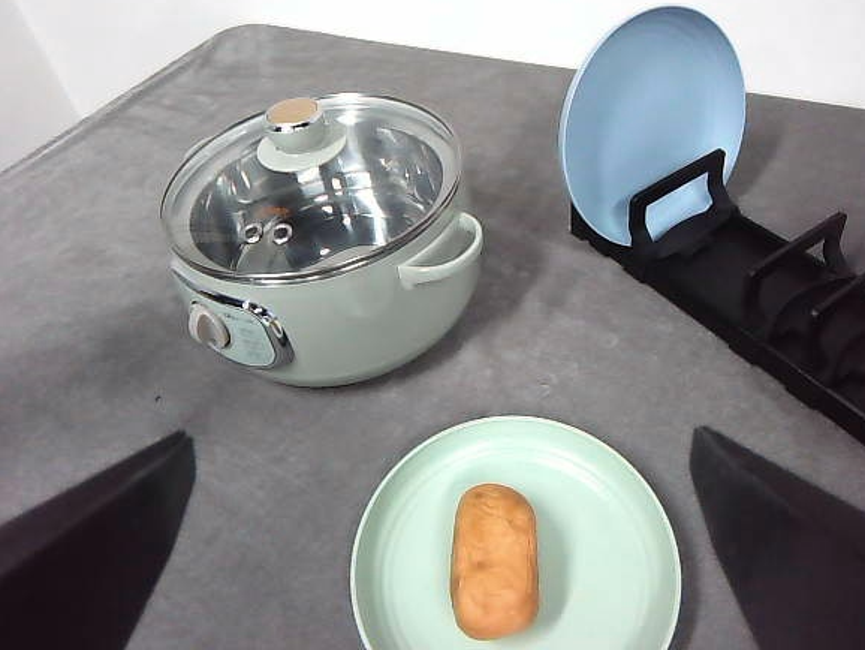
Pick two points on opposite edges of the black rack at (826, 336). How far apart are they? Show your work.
Physical size ≈ 12.5 cm
Opposite edges: (735, 350), (834, 214)
Size in the image = √((834 − 735)² + (350 − 214)²) = 168 px
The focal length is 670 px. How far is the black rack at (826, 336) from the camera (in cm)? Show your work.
Depth = focal length × physical size ÷ size in the image = 670 × 12.5 ÷ 168 = 49.9 cm
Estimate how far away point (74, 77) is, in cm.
149.7
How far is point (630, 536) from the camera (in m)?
0.429
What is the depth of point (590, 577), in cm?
7.7
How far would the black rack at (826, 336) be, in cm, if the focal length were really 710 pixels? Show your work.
Depth = focal length × physical size ÷ size in the image = 710 × 12.5 ÷ 168 = 52.8 cm
